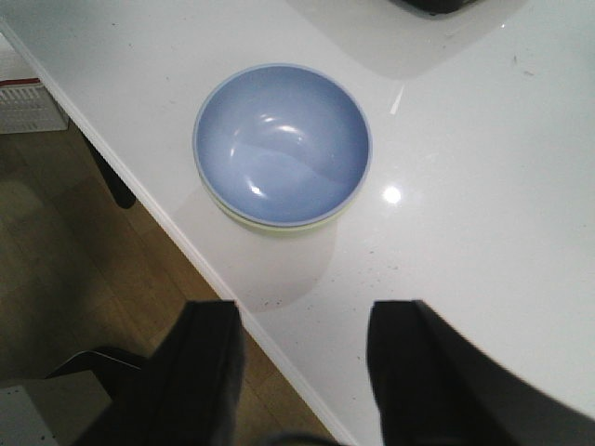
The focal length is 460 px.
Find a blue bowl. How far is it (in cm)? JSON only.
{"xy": [282, 135], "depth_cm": 40.1}
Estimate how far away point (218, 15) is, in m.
0.505
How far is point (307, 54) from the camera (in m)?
0.487
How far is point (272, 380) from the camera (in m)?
1.058
